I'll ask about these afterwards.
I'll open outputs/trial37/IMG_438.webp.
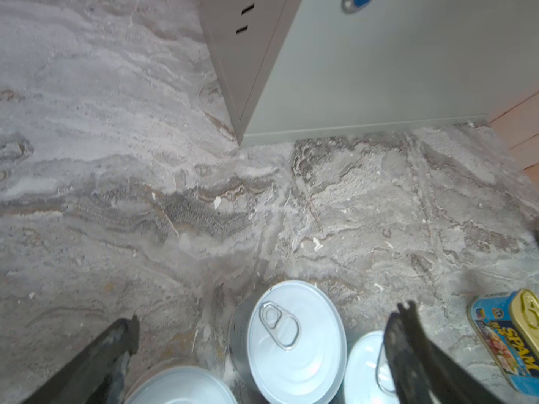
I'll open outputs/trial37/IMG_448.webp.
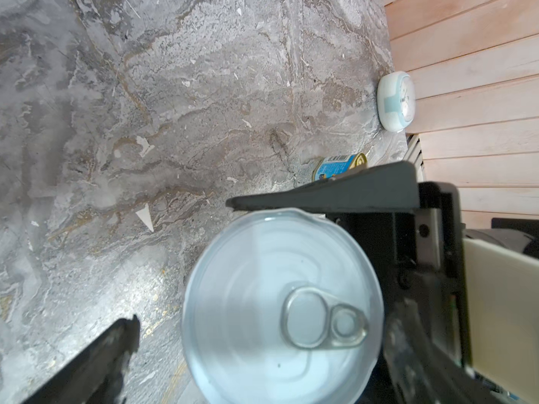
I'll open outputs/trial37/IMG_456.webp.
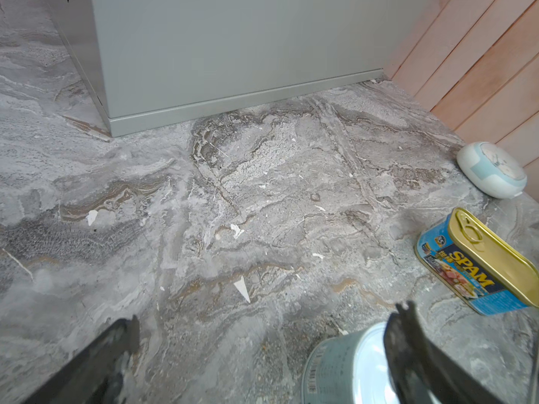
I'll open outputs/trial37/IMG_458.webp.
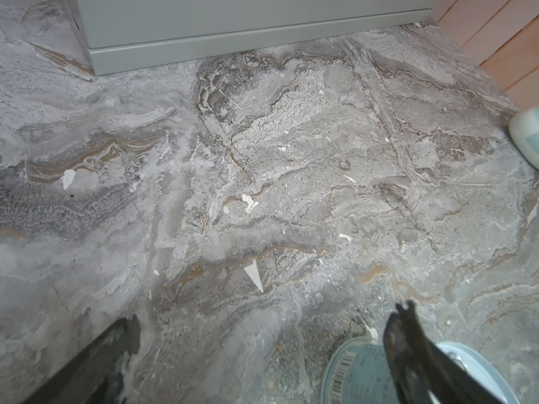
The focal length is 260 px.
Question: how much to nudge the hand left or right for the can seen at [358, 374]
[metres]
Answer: 0.05 metres to the right

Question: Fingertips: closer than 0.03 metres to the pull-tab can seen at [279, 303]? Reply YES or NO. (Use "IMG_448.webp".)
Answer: YES

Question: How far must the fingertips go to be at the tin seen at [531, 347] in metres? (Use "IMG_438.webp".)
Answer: roughly 0.35 metres

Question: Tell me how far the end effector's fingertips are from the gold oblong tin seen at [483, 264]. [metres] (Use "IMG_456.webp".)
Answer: roughly 0.27 metres

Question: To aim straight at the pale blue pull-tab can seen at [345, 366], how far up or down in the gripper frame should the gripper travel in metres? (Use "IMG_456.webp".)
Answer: 0.07 metres down

